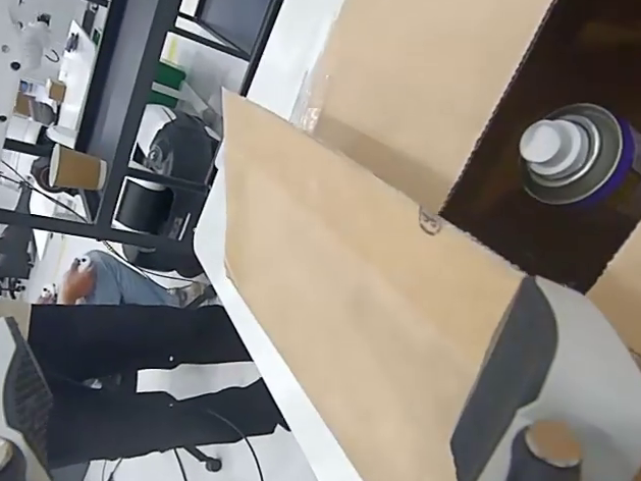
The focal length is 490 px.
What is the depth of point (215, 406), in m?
1.130
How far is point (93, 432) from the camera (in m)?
0.953
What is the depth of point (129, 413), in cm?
101.5
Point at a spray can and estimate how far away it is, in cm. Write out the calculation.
Pixel: (583, 156)
Edge pixels: (590, 206), (604, 109)
Size in pixels = √((604 - 590)² + (206 - 109)²) = 98 px
Physical size ≈ 3.8 cm
Depth = focal length × physical size / size in pixels = 490 × 3.8 / 98 = 19.0 cm
